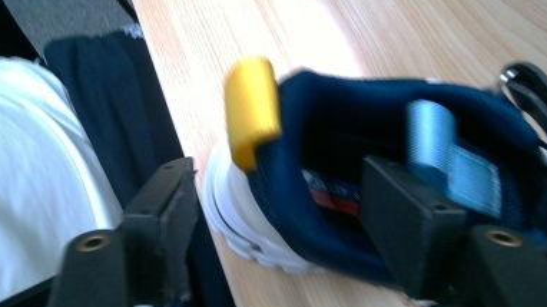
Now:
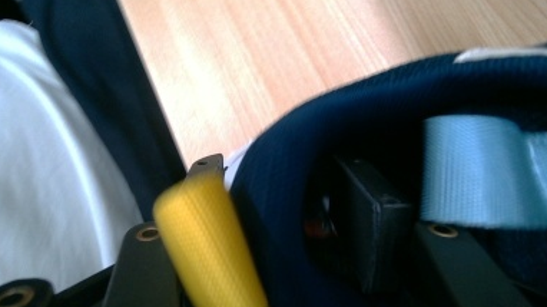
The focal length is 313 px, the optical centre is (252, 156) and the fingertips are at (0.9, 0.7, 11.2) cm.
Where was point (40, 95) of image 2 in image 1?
[57, 133]
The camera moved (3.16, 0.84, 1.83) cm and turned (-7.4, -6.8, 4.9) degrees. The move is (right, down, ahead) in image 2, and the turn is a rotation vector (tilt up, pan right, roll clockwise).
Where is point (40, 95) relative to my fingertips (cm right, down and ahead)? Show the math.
In image 1: (57, 133)
Lens distortion: small
With the camera's turn undone = (57, 133) rotated by (7.4, 6.8, -4.9) degrees = (100, 109)
Shift in x = 100 - 40 = 60 px
Pixels from centre = 100 - 252 = -152 px
Depth = (focal length * move right - pixels from centre * move ahead) / shift = (313 * 3.16 - (-152) * 1.83) / 60 = (989.08 - (-278.16)) / 60 = 1267.24 / 60 = 21.1 cm
Right of the camera: about -14.5 cm
Down from the camera: about -4.2 cm
Offset = (right, down, depth) - fingertips = (-14.5, -4.2, 21.1) - (0.9, 0.7, 11.2) = (-15.4, -4.9, 9.9) cm
If I closed now, would that point be between the fingertips? no
